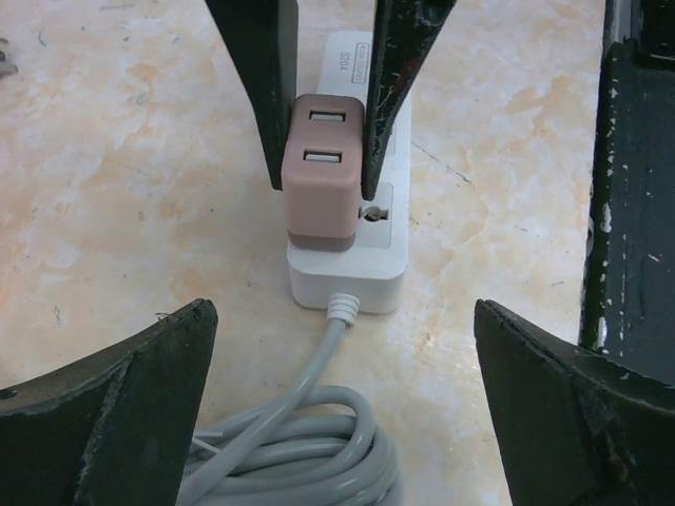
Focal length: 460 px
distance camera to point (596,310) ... 21 cm
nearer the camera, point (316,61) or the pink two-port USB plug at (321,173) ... the pink two-port USB plug at (321,173)
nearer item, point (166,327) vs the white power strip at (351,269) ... point (166,327)
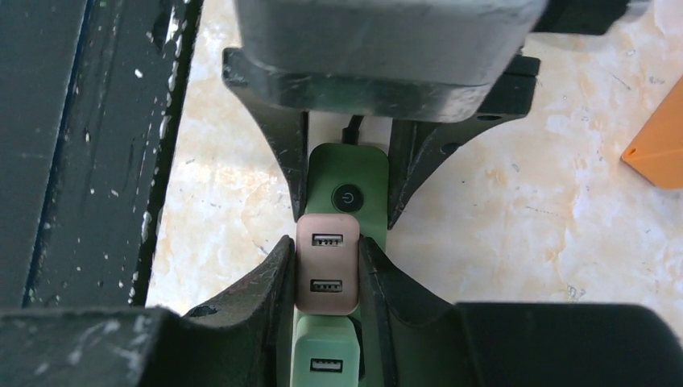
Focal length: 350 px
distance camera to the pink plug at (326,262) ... 14 cm
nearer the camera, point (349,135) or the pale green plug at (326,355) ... the pale green plug at (326,355)
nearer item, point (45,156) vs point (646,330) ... point (646,330)
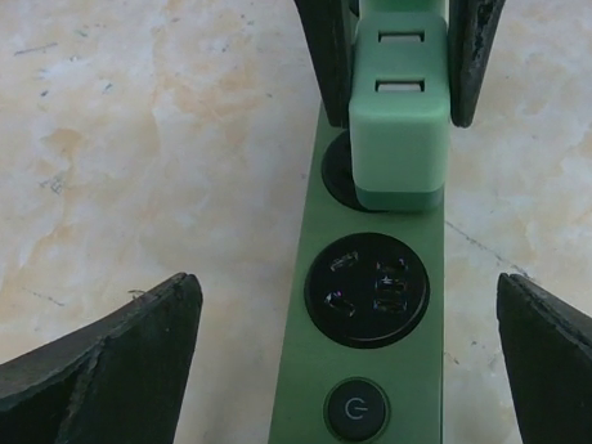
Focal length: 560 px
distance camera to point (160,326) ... 12 cm
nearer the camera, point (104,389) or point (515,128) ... point (104,389)
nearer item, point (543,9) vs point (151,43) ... point (543,9)
